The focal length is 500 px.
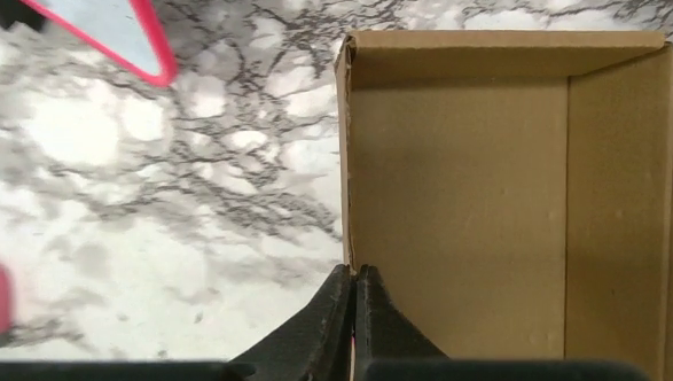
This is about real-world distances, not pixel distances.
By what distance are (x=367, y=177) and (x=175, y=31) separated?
0.144 metres

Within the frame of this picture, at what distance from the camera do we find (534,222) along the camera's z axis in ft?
0.598

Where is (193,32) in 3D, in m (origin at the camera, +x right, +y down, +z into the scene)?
(-0.071, -0.079, 0.260)

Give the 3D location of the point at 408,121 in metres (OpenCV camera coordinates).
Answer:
(0.027, -0.025, 0.180)

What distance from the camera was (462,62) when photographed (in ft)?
0.490

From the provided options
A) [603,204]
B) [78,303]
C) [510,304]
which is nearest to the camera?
[603,204]

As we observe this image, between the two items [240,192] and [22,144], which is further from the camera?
[22,144]

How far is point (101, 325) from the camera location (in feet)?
0.995

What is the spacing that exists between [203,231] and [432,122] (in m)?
0.143

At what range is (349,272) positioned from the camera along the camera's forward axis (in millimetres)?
136

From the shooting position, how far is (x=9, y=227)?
0.332 m

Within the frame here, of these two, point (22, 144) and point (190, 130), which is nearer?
point (190, 130)

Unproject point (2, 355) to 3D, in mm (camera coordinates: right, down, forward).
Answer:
(-222, 110, 346)

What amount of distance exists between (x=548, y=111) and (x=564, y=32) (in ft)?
0.166

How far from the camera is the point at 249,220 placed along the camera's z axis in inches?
9.94

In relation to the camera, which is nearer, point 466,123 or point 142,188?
point 466,123

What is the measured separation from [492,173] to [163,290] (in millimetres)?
193

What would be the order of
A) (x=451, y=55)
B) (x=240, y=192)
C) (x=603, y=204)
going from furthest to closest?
(x=240, y=192), (x=603, y=204), (x=451, y=55)

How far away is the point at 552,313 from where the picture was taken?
0.187 meters

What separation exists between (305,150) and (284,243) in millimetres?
46

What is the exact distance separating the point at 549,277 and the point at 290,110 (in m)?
0.137

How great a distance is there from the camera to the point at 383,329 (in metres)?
0.091

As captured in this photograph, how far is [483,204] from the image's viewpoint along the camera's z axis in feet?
0.599
